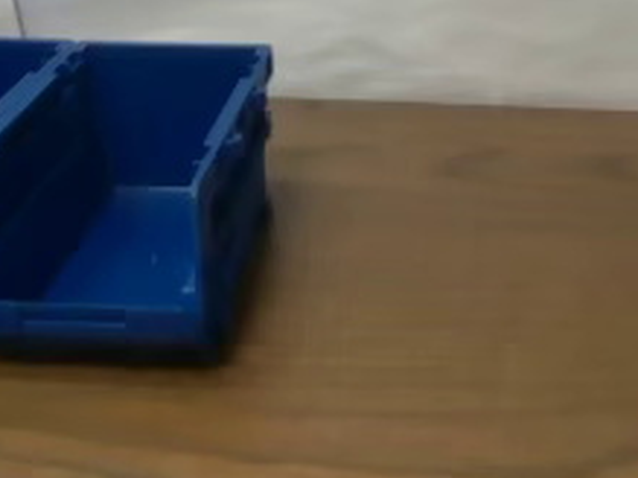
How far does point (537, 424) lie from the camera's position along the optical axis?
351mm

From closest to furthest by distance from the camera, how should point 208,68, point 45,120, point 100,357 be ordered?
1. point 100,357
2. point 45,120
3. point 208,68

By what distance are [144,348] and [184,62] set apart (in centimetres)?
16.4

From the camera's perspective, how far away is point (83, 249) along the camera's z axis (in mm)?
469

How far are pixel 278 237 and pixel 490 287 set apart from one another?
4.37 inches

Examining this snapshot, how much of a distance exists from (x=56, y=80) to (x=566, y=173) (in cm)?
26.9

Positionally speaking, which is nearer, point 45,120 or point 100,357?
point 100,357

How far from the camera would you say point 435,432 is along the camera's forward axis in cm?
35.2

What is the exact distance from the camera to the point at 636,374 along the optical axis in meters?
0.37

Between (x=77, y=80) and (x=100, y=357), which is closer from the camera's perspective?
(x=100, y=357)

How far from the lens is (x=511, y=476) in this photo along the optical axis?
330mm

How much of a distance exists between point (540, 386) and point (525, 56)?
26.5 cm

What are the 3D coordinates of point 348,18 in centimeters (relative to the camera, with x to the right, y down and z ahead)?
(1.9, -13.3, 57.6)

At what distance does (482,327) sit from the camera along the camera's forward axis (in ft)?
1.33

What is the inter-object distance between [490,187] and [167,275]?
179mm

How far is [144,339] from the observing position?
37.5 centimetres

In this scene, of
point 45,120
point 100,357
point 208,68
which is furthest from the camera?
point 208,68

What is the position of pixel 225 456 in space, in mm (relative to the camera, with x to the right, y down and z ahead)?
(-32, 77, 349)

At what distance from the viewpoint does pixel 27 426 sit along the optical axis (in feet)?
1.21

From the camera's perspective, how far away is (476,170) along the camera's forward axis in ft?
1.74

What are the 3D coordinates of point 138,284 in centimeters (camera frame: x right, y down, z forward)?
(-7.9, 2.0, 44.3)

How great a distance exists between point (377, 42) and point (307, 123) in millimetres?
65

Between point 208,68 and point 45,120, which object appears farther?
point 208,68
